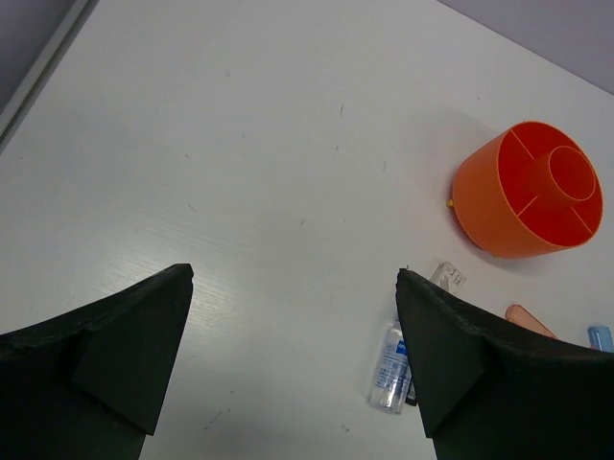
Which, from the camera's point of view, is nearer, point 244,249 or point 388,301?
point 244,249

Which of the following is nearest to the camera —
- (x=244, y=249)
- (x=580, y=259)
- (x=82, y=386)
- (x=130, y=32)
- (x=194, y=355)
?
(x=82, y=386)

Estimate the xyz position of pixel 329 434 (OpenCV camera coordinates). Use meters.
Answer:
(0.022, 0.195, 0.363)

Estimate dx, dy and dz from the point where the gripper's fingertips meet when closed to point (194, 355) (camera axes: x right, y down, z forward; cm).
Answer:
(-9.8, 9.6, 19.7)

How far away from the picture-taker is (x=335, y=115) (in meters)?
0.461

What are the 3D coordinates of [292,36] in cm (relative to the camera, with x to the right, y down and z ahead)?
(-1.9, -24.8, 47.2)

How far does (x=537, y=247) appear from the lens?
399 millimetres

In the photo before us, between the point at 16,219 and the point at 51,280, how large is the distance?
0.208ft

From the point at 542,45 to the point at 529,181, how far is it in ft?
1.120

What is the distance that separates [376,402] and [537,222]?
0.279 m

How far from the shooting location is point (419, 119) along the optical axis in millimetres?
499

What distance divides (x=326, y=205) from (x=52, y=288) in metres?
0.276

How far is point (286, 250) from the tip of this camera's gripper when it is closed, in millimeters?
249

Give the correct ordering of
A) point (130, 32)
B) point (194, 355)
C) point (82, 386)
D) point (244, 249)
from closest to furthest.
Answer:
1. point (82, 386)
2. point (194, 355)
3. point (244, 249)
4. point (130, 32)

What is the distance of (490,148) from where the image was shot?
1.365ft

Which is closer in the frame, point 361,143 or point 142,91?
point 142,91

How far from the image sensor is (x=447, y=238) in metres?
0.463

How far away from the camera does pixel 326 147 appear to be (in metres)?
0.446

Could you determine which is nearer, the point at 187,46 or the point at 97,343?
the point at 97,343

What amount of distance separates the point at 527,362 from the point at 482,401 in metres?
0.021

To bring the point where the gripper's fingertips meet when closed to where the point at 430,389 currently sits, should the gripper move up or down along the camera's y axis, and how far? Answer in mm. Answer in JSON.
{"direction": "down", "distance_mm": 28}

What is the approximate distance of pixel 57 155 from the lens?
1.166ft

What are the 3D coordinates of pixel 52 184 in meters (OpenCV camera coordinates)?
(-0.238, -0.046, 0.348)

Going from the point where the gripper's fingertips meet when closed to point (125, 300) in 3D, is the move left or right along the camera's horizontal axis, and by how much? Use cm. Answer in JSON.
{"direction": "left", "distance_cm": 4.4}

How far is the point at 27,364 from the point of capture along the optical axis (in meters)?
0.063

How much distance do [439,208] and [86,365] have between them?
1.477ft

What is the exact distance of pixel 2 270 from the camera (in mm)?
319
